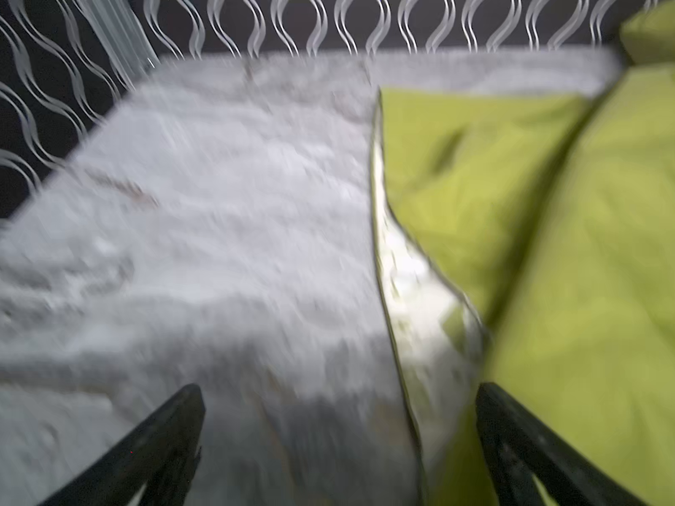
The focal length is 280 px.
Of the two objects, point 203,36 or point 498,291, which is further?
point 203,36

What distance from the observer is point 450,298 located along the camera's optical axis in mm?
153

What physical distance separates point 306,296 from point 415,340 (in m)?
0.061

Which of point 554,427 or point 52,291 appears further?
point 52,291

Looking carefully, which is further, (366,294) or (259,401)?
(366,294)

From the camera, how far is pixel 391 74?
0.307m

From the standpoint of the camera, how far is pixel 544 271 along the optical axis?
0.415 feet

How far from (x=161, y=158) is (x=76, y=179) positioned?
0.063 metres

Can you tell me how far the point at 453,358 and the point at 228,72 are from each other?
0.361 m

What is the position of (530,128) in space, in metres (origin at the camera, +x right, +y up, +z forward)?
(0.131, 0.079, 0.185)

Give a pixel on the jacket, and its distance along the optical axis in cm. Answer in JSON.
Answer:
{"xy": [601, 263], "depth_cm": 12.7}

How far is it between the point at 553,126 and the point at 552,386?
0.542 ft

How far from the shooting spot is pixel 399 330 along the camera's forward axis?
5.64 inches

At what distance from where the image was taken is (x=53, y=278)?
0.174m

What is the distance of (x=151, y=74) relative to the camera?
33.3 centimetres

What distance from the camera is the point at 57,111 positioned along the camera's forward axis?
29.8cm

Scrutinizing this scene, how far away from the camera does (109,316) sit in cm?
15.8

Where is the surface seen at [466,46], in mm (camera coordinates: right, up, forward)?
(178, 267, 373)
